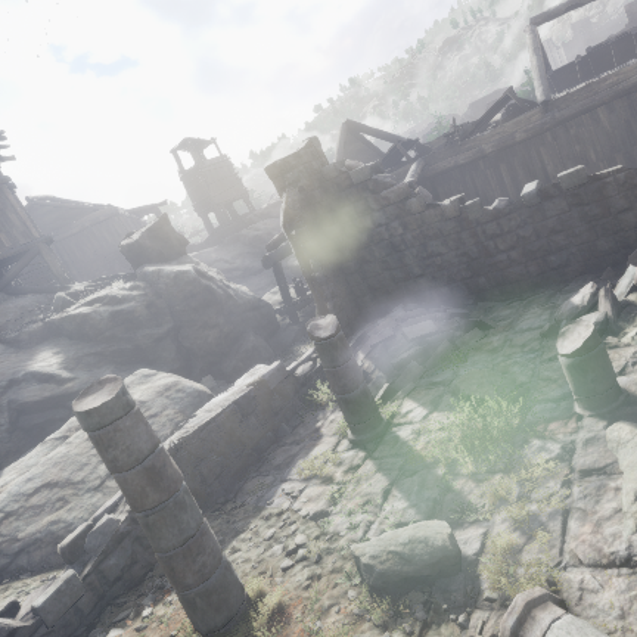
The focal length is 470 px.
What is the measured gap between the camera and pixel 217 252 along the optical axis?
36.0 metres

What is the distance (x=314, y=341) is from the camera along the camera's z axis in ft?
26.7

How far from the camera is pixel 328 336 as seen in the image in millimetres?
7951

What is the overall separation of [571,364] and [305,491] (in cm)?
453

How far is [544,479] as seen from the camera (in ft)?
18.3

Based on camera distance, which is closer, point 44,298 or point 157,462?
point 157,462

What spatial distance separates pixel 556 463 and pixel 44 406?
44.5ft

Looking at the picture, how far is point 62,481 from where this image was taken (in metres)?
10.1

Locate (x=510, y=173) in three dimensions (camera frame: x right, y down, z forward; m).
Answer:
(6.80, -5.14, 15.64)

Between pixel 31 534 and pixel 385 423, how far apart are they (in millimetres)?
6563

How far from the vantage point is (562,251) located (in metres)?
10.3

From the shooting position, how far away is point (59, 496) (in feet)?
32.2

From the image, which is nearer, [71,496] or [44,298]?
[71,496]

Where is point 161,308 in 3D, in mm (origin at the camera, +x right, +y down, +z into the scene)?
(-5289, -426, 16791)

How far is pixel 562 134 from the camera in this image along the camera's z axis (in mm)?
14284

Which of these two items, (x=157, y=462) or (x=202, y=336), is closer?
(x=157, y=462)

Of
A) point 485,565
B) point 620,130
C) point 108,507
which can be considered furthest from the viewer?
point 620,130

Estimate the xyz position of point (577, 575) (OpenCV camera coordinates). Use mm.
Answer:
(2408, 2355, 4373)

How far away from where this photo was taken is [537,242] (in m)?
10.5

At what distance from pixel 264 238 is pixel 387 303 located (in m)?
23.3

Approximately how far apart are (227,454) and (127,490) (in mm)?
4096

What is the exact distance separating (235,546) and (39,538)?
4.13m

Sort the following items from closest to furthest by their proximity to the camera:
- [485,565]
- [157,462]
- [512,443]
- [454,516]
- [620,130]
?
[485,565] → [157,462] → [454,516] → [512,443] → [620,130]
